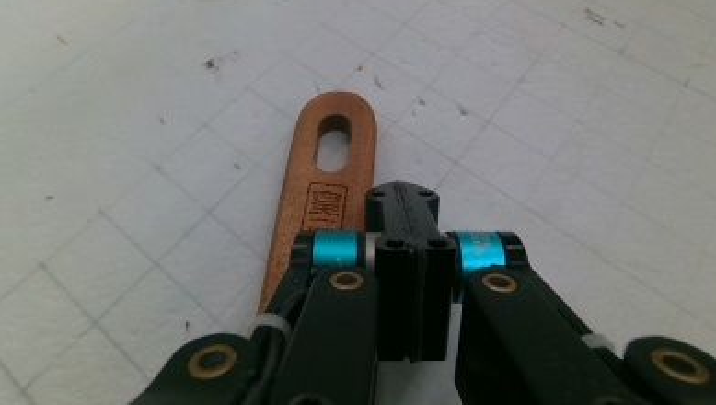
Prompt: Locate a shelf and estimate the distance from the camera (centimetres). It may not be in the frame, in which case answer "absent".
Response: absent

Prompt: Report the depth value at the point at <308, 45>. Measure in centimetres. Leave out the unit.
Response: 14.6

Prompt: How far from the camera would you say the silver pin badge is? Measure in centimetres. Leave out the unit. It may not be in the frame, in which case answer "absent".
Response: absent

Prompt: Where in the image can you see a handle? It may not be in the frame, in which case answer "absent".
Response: <332, 162>

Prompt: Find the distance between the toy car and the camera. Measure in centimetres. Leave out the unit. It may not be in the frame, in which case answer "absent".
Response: absent

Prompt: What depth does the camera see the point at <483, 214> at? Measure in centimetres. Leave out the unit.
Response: 11.8

